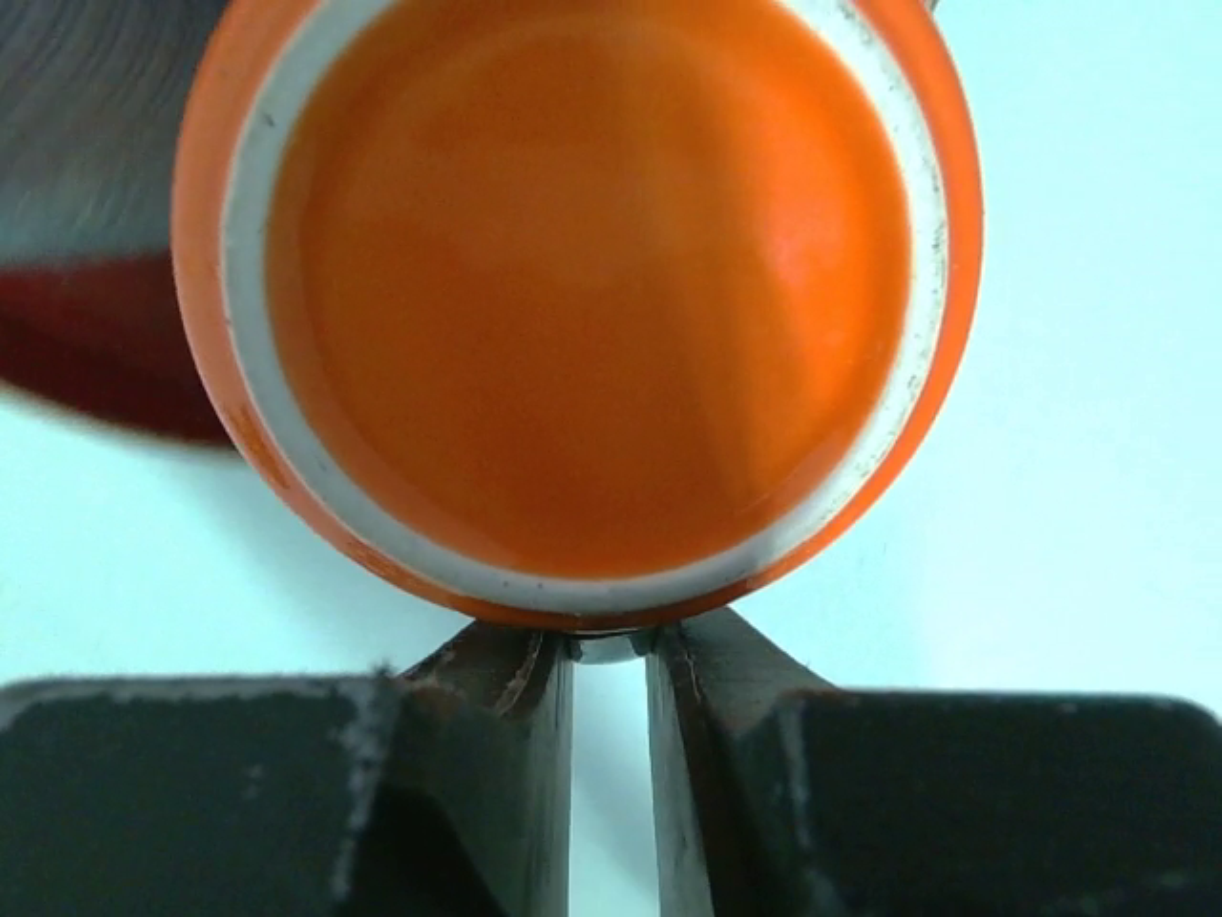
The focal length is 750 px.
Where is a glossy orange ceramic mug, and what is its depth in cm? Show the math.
Position in the image: (579, 300)
Edges: (184, 315), (970, 315)
Size in pixels = 970 - 184 = 786 px
Real size: about 8.8 cm
Distance = focal length * real size / size in pixels = 750 * 8.8 / 786 = 8.4 cm
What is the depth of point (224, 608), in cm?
24.9
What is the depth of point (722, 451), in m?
0.090
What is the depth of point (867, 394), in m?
0.089
